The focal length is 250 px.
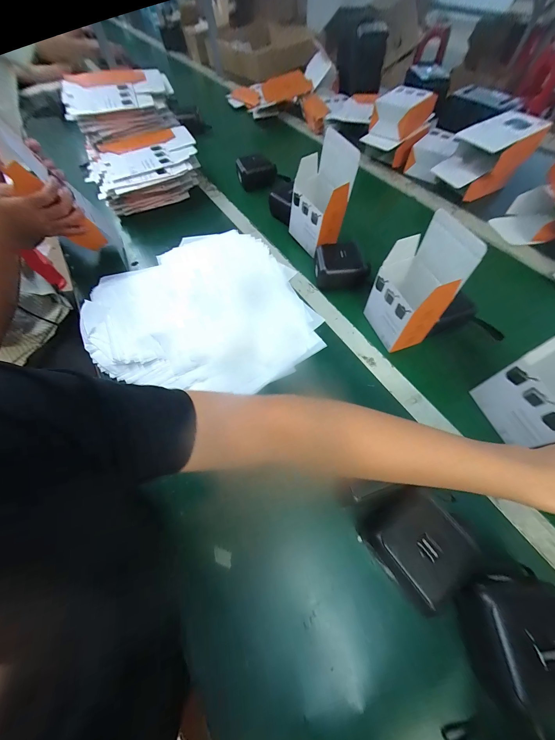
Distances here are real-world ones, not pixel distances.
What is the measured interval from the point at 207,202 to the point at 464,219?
25.61 inches

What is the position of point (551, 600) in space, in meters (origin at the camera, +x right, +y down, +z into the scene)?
(0.264, 0.222, 0.244)

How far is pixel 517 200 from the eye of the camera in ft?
1.84

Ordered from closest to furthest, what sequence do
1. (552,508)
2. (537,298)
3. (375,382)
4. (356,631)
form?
(552,508) → (356,631) → (375,382) → (537,298)

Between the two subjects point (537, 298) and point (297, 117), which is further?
point (297, 117)

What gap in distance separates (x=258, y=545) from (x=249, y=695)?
0.12 metres

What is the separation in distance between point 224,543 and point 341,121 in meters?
1.14

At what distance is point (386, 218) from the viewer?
0.73 meters

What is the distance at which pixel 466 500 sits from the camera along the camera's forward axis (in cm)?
31.4

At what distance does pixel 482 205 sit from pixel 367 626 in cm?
94.5

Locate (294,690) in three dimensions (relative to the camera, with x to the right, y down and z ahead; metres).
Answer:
(0.018, 0.326, 0.257)

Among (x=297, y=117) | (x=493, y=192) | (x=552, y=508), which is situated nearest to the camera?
(x=552, y=508)

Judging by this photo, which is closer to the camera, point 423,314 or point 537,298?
point 423,314

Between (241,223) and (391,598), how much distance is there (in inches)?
30.79

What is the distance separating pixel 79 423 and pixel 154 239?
653 mm

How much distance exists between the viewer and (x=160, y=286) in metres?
0.55

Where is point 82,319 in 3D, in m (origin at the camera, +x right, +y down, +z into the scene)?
(-0.367, -0.096, 0.477)

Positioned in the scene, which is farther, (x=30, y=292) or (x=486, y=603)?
(x=30, y=292)

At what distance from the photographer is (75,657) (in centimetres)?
23.5

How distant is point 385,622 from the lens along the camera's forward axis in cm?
27.6

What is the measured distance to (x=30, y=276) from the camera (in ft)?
2.33

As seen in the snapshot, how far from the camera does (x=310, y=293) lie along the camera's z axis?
51.8 centimetres

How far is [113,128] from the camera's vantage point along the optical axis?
656 mm
